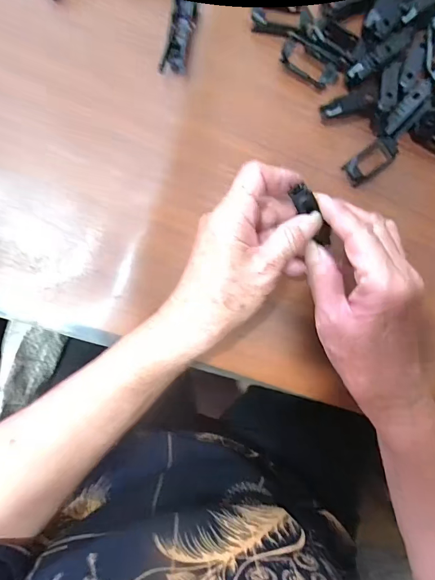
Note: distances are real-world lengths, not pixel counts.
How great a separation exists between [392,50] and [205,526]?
15.50 inches

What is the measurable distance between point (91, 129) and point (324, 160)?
0.192 meters

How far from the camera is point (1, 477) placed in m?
0.216

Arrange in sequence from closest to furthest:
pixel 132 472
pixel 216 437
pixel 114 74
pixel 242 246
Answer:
pixel 242 246 < pixel 114 74 < pixel 132 472 < pixel 216 437

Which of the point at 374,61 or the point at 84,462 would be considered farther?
the point at 374,61

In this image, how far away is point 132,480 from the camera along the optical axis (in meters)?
0.332

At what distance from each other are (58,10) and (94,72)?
5.1 cm

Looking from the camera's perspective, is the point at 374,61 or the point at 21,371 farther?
the point at 21,371

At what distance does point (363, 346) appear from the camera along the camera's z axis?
22.7cm

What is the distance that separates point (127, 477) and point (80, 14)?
0.387 m

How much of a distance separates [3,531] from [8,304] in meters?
0.147

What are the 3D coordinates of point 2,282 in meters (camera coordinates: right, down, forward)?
(-0.159, -0.005, 0.275)

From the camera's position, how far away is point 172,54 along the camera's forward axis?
11.21 inches

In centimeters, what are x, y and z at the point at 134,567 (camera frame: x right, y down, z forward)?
(-5.2, 17.3, 23.1)

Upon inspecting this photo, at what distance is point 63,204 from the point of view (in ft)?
0.936

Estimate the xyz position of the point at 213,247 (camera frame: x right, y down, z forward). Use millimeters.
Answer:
(-3, -26, 230)

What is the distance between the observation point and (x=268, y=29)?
0.299m

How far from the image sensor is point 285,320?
31.6 centimetres

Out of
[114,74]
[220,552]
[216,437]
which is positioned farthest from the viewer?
[216,437]

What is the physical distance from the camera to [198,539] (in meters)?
0.265

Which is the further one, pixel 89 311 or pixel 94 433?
pixel 89 311

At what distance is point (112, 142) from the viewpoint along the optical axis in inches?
11.41

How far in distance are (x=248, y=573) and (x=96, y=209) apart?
284mm
